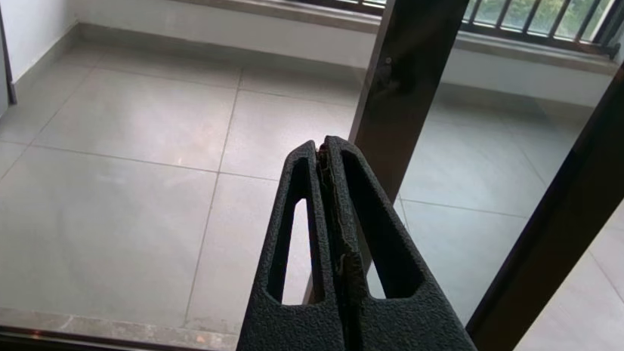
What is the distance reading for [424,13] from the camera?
54.3 cm

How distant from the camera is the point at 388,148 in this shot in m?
0.64

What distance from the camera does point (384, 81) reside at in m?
0.60

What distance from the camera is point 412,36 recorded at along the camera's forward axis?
561mm

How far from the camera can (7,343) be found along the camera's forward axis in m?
0.88

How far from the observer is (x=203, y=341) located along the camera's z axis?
968 millimetres
